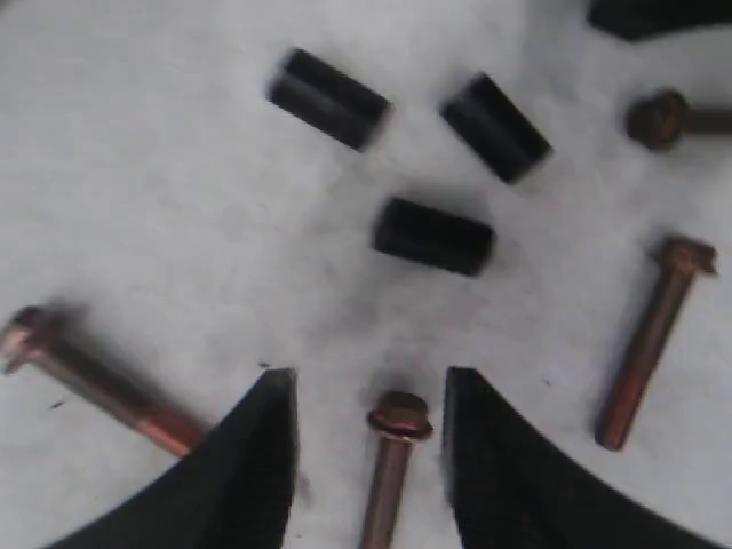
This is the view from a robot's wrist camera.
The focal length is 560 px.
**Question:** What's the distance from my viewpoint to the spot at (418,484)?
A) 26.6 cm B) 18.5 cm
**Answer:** B

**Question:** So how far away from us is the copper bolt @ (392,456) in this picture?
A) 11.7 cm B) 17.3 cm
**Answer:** B

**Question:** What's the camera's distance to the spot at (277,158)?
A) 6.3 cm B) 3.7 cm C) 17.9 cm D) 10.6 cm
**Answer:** C

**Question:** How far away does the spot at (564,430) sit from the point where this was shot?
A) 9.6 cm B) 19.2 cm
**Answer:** B

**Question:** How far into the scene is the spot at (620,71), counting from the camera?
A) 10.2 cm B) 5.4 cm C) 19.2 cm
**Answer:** C

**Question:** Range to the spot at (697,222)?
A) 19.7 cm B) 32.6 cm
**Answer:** A

